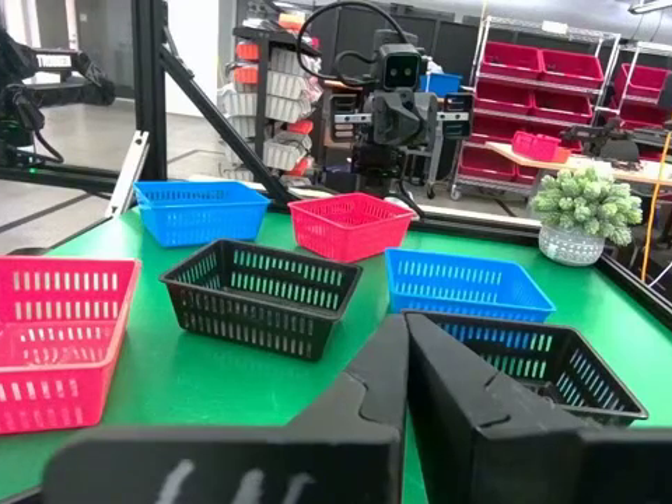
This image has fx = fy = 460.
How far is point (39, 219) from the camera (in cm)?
289.9
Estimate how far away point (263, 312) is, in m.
0.358
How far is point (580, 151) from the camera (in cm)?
316.9
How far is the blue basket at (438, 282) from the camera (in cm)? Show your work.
Real size ≈ 15.2 cm
Edges: (389, 279), (541, 291)
Size in the image = sqrt((541 - 389)^2 + (291 - 279)^2) = 152 px
Distance from the camera = focal length * real size / size in the image = 460 * 15.2 / 152 = 46.0 cm
